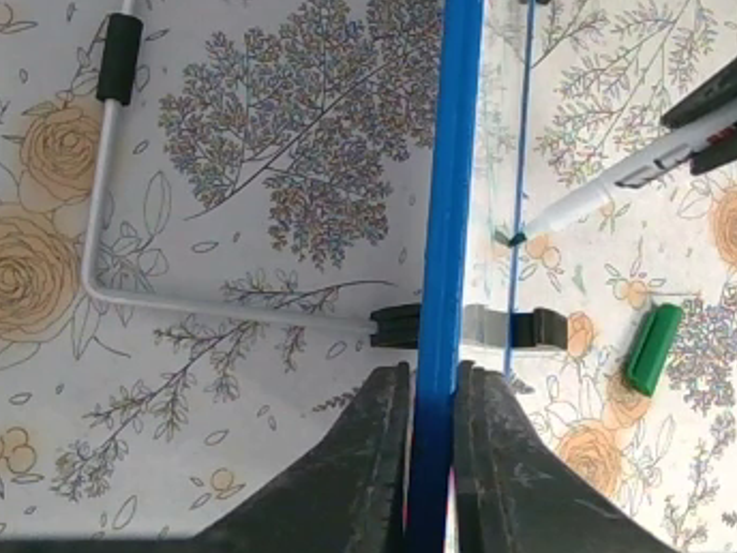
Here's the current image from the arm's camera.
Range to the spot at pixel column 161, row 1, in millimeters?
303 millimeters
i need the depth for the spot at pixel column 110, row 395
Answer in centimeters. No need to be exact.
29 centimeters
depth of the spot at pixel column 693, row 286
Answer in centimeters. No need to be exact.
42 centimeters
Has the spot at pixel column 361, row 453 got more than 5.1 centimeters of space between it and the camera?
yes
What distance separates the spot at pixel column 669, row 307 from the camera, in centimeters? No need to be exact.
40 centimeters
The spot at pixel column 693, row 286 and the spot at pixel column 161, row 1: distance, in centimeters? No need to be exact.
26 centimeters
